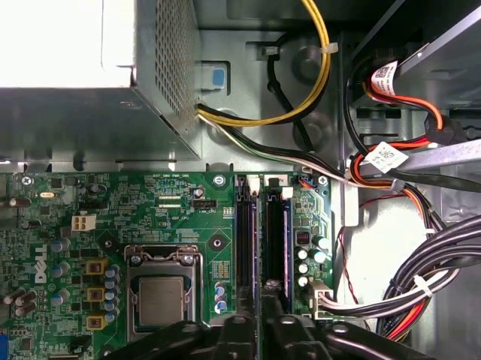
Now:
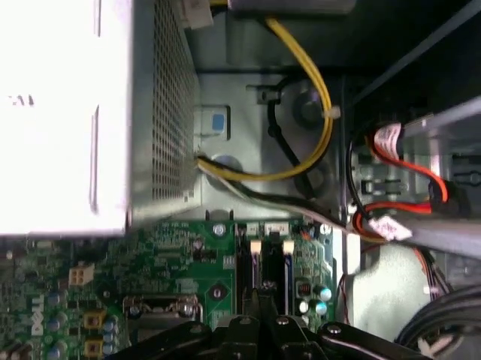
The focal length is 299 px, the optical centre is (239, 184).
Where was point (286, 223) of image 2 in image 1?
[285, 175]
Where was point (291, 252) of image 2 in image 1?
[290, 198]
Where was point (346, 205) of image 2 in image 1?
[345, 159]
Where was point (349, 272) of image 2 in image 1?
[348, 225]
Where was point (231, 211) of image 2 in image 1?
[231, 164]
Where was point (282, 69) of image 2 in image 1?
[281, 26]
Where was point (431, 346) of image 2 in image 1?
[426, 280]
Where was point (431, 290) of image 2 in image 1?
[427, 231]
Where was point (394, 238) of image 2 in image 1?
[391, 168]
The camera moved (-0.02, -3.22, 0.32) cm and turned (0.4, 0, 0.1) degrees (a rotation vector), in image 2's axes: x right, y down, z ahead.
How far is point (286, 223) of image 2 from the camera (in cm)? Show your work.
Same point in image 1: (285, 175)
Lens distortion: small
With the camera's turn undone = (285, 175) rotated by (-0.4, 0, -0.1) degrees = (285, 177)
Disparity in y = 177 - 223 = -46 px
Pixels from centre = 177 - 184 = -7 px
Depth = (focal length · move down - pixels from centre · move ahead) / disparity = (299 · (-3.22) - (-7) · 0.32) / (-46) = (-962.78 - (-2.24)) / (-46) = -960.54 / (-46) = 20.9 cm
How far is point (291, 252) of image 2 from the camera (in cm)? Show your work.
Same point in image 1: (290, 198)
Lens distortion: small
With the camera's turn undone = (290, 198) rotated by (-0.4, 0, -0.1) degrees = (290, 200)
Disparity in y = 200 - 252 = -52 px
Pixels from centre = 200 - 184 = 16 px
Depth = (focal length · move down - pixels from centre · move ahead) / disparity = (299 · (-3.22) - 16 · 0.32) / (-52) = (-962.78 - 5.12) / (-52) = -967.9 / (-52) = 18.6 cm
